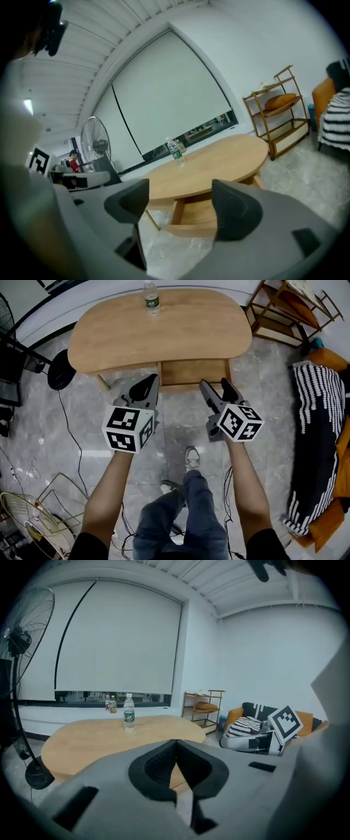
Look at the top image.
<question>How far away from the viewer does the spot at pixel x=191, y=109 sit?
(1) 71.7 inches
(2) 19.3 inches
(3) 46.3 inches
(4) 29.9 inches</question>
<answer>3</answer>
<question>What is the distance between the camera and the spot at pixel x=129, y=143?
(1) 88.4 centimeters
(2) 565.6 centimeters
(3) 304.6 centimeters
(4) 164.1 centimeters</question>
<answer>4</answer>
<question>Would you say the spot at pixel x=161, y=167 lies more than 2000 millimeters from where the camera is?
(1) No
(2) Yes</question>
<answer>1</answer>
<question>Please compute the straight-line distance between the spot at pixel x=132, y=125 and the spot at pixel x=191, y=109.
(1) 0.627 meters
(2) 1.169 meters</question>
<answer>2</answer>
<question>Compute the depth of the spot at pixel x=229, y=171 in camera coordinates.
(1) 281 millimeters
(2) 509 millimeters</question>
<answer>1</answer>
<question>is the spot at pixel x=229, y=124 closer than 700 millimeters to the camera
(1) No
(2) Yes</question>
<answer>1</answer>
